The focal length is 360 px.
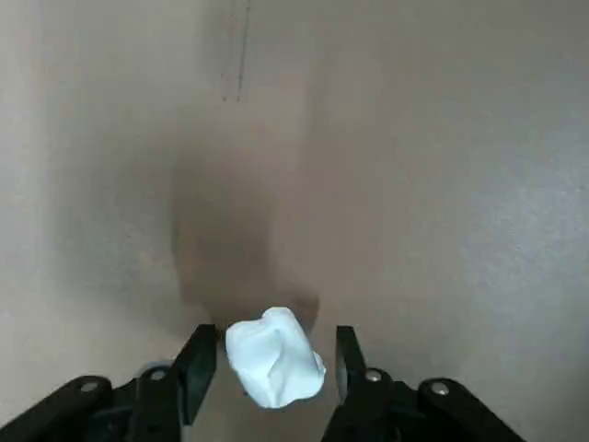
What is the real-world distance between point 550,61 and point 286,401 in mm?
163

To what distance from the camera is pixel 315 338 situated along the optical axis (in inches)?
6.57

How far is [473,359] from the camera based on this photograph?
0.17m

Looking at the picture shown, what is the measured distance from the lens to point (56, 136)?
0.13 metres

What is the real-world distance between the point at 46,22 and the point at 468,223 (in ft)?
0.57

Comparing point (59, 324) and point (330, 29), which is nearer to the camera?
point (330, 29)

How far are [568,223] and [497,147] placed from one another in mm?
50

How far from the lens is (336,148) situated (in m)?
0.14

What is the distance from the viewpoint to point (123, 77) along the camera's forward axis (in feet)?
0.41

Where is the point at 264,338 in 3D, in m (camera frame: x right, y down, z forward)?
(-0.012, 0.044, 0.139)

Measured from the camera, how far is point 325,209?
0.478 feet

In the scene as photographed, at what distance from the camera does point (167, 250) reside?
149mm

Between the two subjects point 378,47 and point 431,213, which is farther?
point 431,213

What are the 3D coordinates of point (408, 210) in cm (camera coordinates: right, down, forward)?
(4.6, -0.6, 14.8)

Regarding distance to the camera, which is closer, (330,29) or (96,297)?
(330,29)

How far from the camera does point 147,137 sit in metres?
0.13

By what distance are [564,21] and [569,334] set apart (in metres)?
0.14
